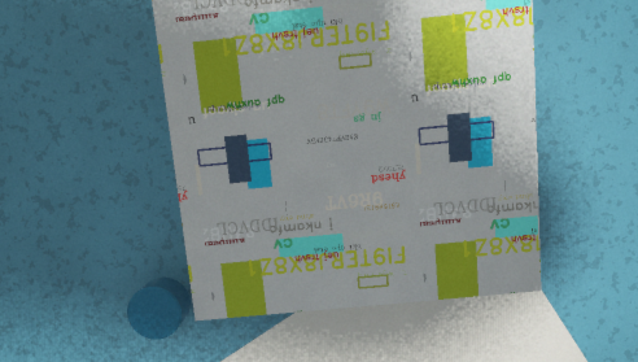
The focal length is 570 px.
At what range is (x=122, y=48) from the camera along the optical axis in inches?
11.85

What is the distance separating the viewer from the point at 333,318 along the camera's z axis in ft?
1.020

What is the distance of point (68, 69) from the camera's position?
302 millimetres

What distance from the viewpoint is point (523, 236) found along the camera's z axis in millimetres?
273

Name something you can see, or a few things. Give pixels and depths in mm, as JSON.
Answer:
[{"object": "cylinder", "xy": [158, 308], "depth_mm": 289}, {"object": "book", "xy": [349, 109], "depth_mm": 269}]

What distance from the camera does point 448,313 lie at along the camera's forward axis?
0.310m

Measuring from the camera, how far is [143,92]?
0.993 feet

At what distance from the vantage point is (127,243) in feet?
1.013

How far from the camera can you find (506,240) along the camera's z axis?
274 mm
